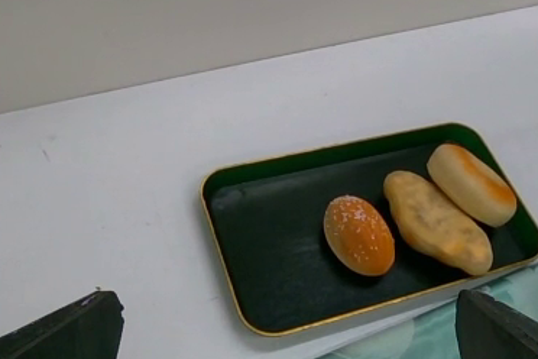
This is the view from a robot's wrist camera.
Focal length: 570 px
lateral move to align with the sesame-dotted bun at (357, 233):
53 mm to the right
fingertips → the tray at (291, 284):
367 mm
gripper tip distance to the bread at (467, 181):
413 mm
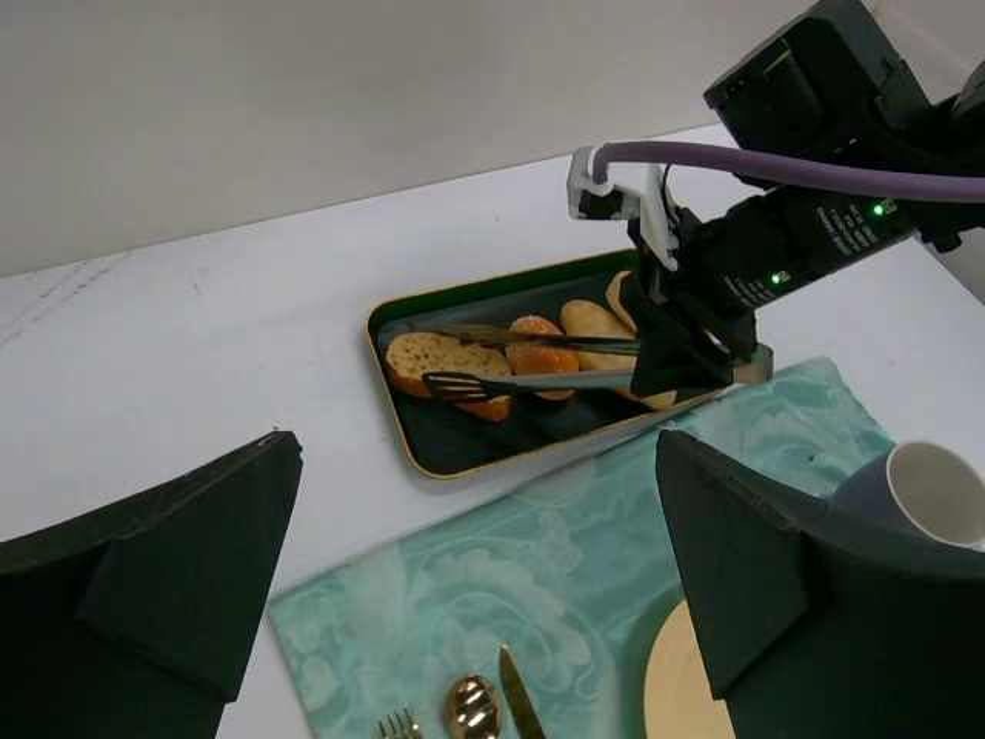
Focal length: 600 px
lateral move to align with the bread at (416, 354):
62 mm to the left
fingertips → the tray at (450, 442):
359 mm
